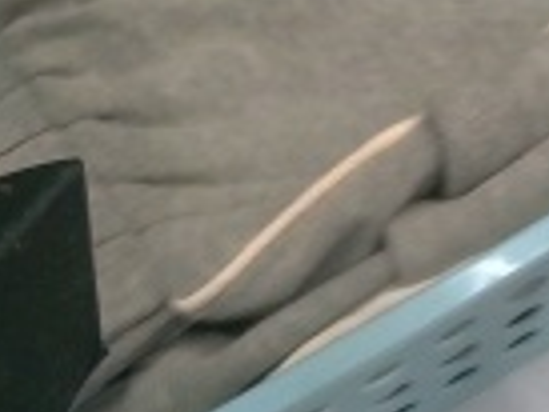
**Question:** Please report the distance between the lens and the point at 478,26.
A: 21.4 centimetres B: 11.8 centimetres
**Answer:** A: 21.4 centimetres

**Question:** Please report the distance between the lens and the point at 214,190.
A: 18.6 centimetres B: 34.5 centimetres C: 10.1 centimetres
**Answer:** A: 18.6 centimetres

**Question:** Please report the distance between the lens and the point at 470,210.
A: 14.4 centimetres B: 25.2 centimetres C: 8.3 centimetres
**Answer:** A: 14.4 centimetres

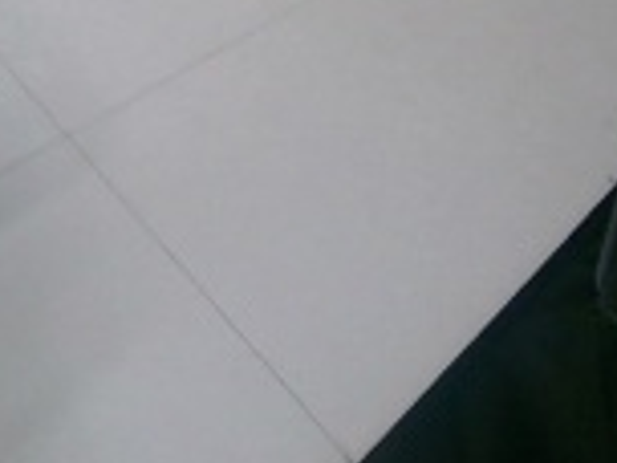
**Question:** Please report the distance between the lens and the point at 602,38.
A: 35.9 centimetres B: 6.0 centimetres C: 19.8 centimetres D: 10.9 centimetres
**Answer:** A: 35.9 centimetres

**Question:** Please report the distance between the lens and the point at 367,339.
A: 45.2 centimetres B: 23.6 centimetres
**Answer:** B: 23.6 centimetres

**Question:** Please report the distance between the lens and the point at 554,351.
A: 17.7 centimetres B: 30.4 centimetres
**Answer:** B: 30.4 centimetres

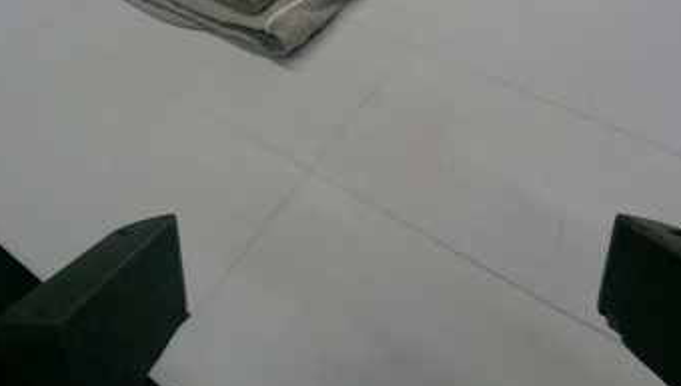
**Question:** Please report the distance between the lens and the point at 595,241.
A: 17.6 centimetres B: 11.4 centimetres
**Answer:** A: 17.6 centimetres

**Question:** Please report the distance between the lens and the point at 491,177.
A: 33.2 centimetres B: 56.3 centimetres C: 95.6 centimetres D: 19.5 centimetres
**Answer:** D: 19.5 centimetres

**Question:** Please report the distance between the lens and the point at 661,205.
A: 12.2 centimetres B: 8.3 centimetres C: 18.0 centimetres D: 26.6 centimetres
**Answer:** C: 18.0 centimetres

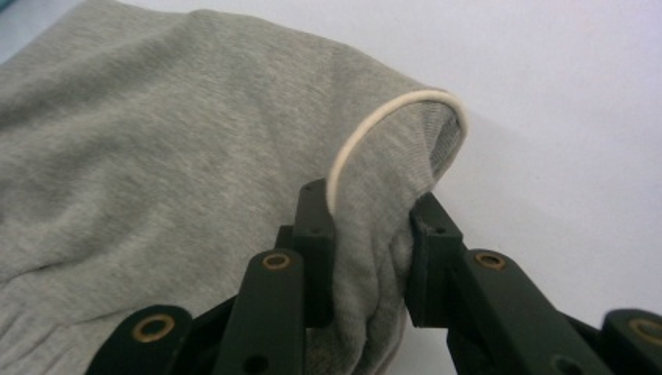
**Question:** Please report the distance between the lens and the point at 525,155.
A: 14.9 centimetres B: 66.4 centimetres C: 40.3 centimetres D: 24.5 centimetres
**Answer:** A: 14.9 centimetres

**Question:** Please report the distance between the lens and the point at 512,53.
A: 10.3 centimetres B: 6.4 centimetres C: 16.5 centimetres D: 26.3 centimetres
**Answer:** C: 16.5 centimetres

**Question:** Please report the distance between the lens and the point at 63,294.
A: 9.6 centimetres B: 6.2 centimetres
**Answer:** A: 9.6 centimetres

